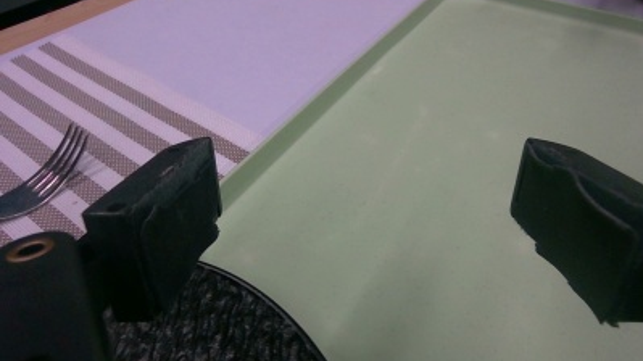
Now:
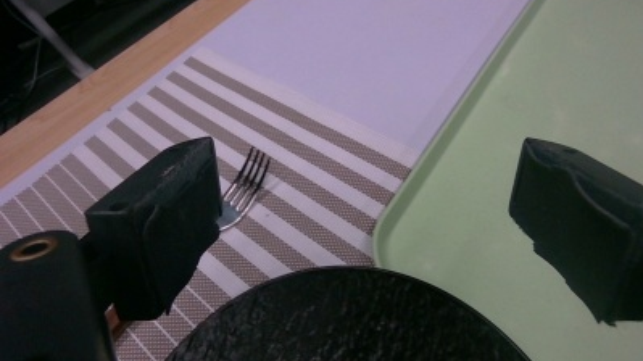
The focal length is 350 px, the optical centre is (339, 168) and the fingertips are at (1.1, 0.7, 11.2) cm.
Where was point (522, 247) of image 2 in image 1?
[361, 238]
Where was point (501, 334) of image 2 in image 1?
[299, 330]
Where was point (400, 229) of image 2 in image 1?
[227, 218]
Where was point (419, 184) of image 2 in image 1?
[261, 170]
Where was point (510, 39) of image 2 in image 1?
[384, 42]
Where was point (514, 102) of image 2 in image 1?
[381, 97]
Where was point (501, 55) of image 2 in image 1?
[375, 55]
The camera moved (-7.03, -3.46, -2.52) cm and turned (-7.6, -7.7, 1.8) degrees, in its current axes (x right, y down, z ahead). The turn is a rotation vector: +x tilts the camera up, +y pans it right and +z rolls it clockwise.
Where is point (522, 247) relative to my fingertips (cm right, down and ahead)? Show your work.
Match in image 1: (361, 238)
Lens distortion: small
Without the rotation = (361, 238) rotated by (7.6, 7.7, -1.8) degrees = (410, 190)
Shift in x = 410 - 522 = -112 px
Pixels from centre = 410 - 339 = 71 px
Depth = (focal length * move right - pixels from centre * move ahead) / shift = (350 * (-7.03) - 71 * (-2.52)) / (-112) = (-2460.5 - (-178.92)) / (-112) = -2281.58 / (-112) = 20.4 cm
Right of the camera = (x - centre x) * depth / focal length = (522 - 339) * 20.4 / 350 = 10.7 cm
Down from the camera = (y - centre y) * depth / focal length = (247 - 168) * 20.4 / 350 = 4.6 cm
From the fingertips = (right, down, depth) - fingertips = (10.7, 4.6, 20.4) - (1.1, 0.7, 11.2) = (9.6, 3.9, 9.2) cm
Between the fingers? no
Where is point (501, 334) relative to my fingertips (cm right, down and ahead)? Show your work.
Match in image 1: (299, 330)
Lens distortion: small
Without the rotation = (299, 330) rotated by (7.6, 7.7, -1.8) degrees = (351, 276)
Shift in x = 351 - 501 = -150 px
Pixels from centre = 351 - 339 = 12 px
Depth = (focal length * move right - pixels from centre * move ahead) / shift = (350 * (-7.03) - 12 * (-2.52)) / (-150) = (-2460.5 - (-30.24)) / (-150) = -2430.26 / (-150) = 16.2 cm
Right of the camera ≈ 7.6 cm
Down from the camera ≈ 7.8 cm
From the fingertips = (right, down, depth) - fingertips = (7.6, 7.8, 16.2) - (1.1, 0.7, 11.2) = (6.5, 7.1, 5.0) cm
Between the fingers? no
